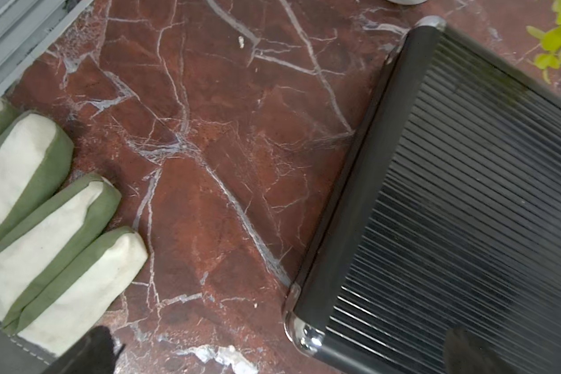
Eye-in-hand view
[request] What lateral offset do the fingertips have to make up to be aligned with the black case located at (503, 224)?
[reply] 4.9 inches right.
